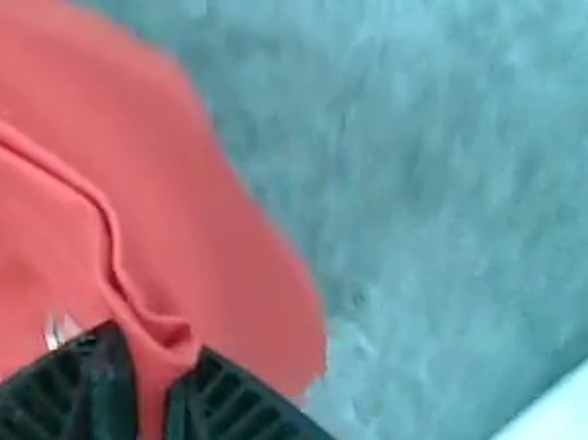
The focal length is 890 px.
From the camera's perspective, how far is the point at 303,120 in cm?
25.3

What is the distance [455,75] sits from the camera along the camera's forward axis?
261 millimetres

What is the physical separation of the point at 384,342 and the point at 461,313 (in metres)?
0.025

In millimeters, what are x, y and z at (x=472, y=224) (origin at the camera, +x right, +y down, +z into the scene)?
(52, 1, 271)

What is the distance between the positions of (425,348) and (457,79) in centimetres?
8.0

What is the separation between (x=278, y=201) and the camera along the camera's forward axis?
0.256 m

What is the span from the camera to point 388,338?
0.890 ft

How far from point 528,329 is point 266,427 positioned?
18.4 cm

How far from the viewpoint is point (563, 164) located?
27.4cm

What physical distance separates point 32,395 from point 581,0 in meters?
0.210

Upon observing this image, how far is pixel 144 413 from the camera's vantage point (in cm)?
12.8

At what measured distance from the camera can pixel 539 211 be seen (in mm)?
275

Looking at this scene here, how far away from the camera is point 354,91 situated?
0.255 m

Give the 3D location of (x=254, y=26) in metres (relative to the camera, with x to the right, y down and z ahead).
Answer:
(-0.011, -0.053, 0.245)

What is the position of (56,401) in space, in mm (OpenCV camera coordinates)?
(-31, 24, 113)

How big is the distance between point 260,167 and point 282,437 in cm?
14.8

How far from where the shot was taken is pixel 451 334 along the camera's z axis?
0.275 meters
